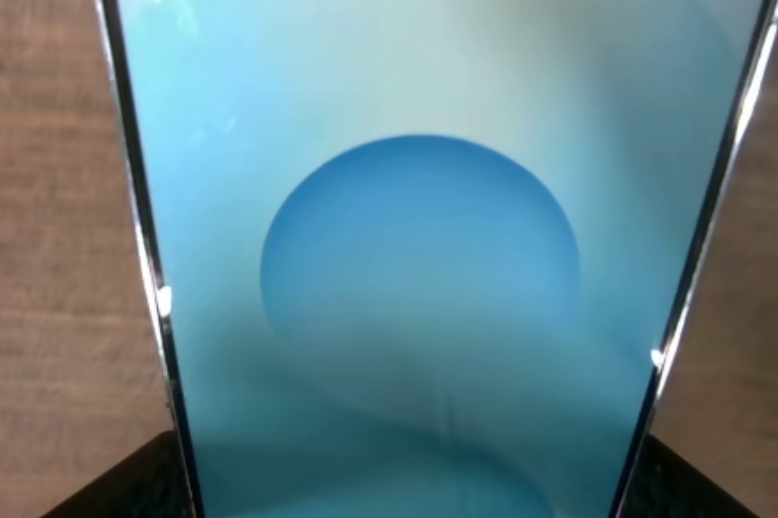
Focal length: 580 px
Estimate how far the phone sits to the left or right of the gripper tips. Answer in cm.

The sideways correction needed to align the end effector with the phone is 0.4 centimetres right.

